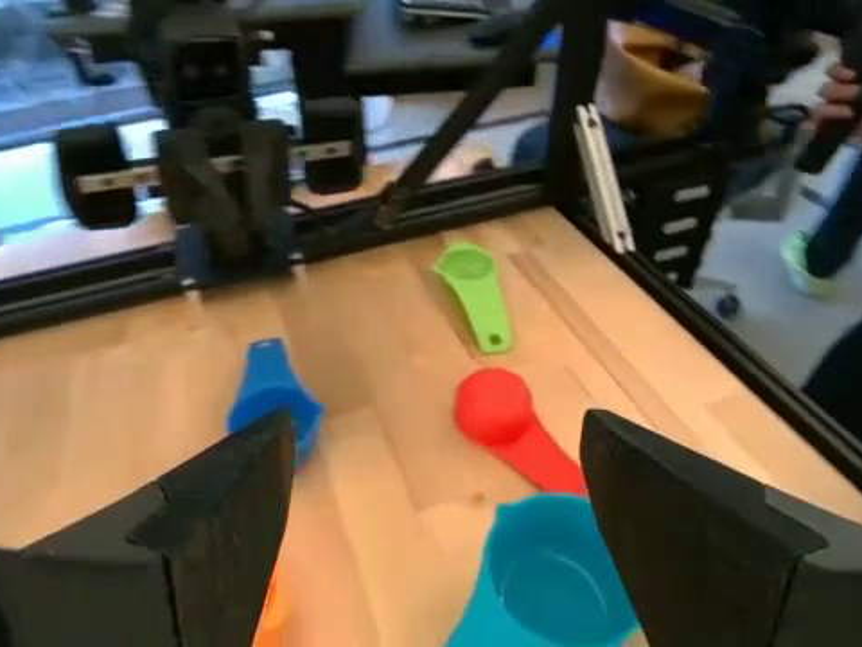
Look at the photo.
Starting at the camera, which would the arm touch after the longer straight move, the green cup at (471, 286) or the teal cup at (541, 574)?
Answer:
the green cup
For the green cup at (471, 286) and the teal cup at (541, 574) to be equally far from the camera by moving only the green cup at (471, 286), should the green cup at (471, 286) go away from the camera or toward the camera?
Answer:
toward the camera
